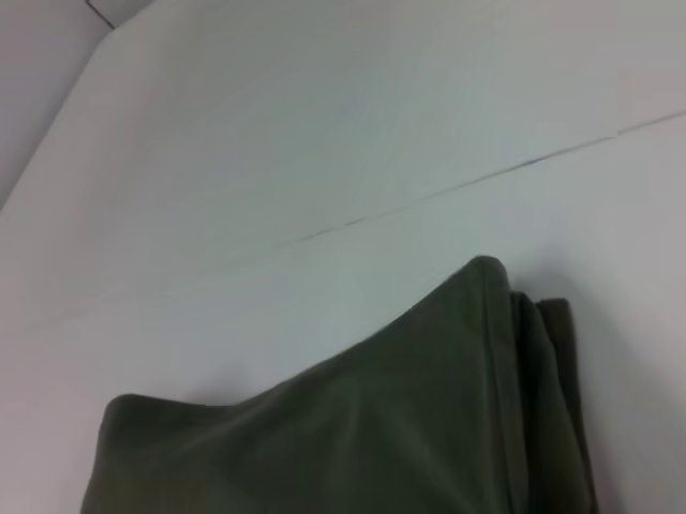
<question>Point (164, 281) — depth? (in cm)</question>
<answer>48.6</answer>
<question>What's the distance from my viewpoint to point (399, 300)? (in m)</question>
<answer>0.328</answer>
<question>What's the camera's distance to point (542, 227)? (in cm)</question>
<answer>30.1</answer>
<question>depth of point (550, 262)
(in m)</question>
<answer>0.286</answer>
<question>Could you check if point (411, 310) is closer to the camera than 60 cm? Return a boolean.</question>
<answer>True</answer>
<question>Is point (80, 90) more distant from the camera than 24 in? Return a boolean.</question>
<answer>True</answer>
